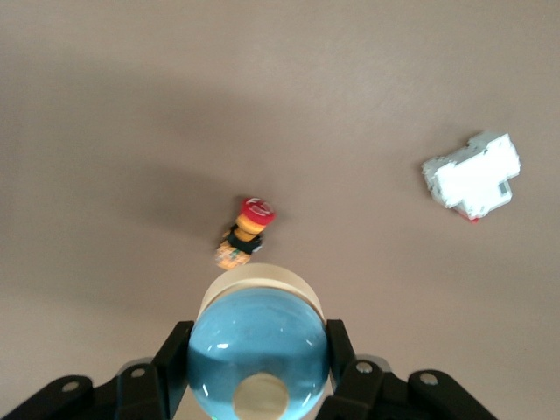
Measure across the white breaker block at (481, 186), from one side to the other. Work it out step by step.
True span ≈ 7.0 cm
Opposite edges: (461, 148), (493, 209)
Span in pixels = √((493 - 461)² + (209 - 148)²) = 69 px
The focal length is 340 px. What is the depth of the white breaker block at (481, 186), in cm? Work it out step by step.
Distance from the camera = focal length × true span / span in pixels = 340 × 7.0 / 69 = 34.5 cm
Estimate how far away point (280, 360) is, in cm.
12.0
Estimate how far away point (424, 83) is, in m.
0.33
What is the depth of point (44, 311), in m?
0.41
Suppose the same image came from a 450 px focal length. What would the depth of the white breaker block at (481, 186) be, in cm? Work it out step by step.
Distance from the camera = focal length × true span / span in pixels = 450 × 7.0 / 69 = 45.7 cm
